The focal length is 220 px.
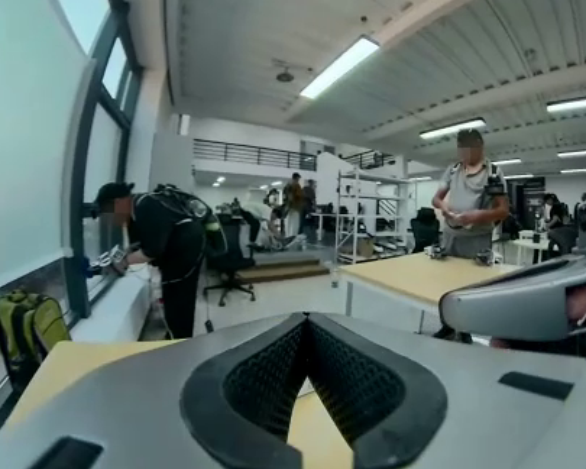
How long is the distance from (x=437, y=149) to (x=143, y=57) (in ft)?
18.563

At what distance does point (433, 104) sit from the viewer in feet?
8.821

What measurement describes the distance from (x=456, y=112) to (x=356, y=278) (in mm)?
3271

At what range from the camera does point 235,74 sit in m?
2.352

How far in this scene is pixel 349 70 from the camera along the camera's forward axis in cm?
170.9

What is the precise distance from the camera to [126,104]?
1667 mm

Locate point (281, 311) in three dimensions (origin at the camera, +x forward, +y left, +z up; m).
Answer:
(2.293, 0.125, -0.823)

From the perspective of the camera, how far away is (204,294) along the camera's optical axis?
2579 mm

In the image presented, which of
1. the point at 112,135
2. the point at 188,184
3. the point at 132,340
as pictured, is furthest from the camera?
the point at 188,184

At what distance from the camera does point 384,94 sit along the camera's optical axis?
2.640 metres

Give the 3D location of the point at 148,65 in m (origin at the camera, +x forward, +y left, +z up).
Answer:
(1.661, 1.547, 1.702)

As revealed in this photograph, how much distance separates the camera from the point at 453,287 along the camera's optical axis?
2.873 feet

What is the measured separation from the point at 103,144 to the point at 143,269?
1.218 meters

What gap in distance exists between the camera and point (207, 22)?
1436 millimetres

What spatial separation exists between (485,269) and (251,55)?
2.940 m

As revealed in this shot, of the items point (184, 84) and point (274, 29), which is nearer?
point (274, 29)

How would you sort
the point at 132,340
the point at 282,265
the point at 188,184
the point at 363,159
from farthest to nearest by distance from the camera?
the point at 363,159 > the point at 282,265 > the point at 188,184 > the point at 132,340

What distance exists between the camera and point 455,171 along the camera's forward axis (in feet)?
4.710

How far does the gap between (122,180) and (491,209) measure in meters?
3.148

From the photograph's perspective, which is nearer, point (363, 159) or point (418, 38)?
point (418, 38)

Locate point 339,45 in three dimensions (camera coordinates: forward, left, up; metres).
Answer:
(1.741, -0.464, 1.937)

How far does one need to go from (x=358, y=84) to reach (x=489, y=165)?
6.764ft

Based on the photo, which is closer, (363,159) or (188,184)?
(188,184)
